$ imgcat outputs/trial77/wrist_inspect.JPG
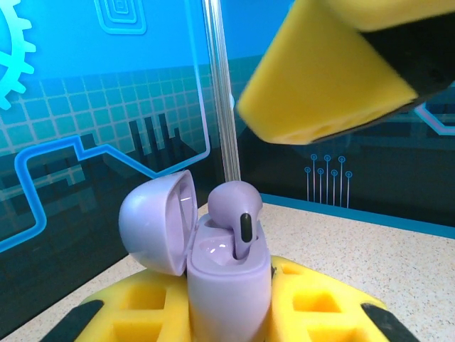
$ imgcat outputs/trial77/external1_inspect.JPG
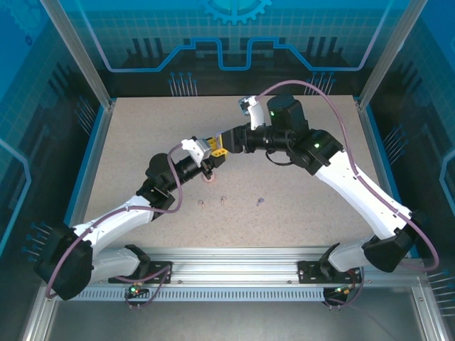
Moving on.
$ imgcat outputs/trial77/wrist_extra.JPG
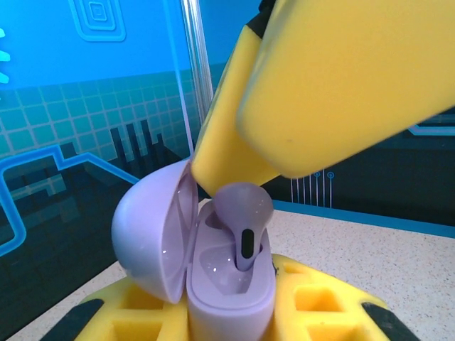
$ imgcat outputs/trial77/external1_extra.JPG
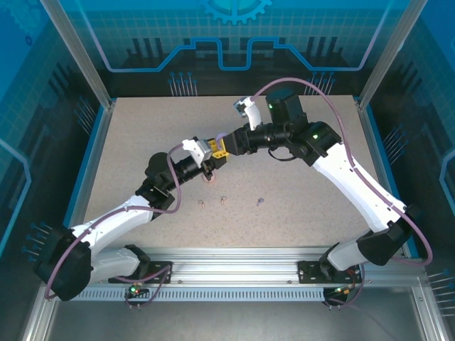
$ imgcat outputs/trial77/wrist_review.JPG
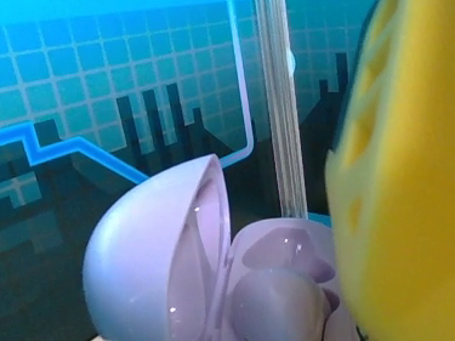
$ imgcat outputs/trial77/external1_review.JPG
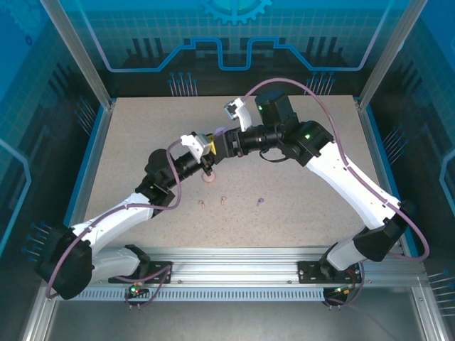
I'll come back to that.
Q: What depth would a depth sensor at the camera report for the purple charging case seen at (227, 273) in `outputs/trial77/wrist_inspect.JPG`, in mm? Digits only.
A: 57
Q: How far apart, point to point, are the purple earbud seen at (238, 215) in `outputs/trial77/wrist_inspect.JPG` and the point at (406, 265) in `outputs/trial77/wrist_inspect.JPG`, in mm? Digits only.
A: 563
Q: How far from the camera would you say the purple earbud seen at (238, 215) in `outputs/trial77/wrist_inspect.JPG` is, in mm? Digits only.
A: 75
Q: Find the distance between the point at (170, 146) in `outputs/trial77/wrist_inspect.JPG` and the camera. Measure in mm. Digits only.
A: 726
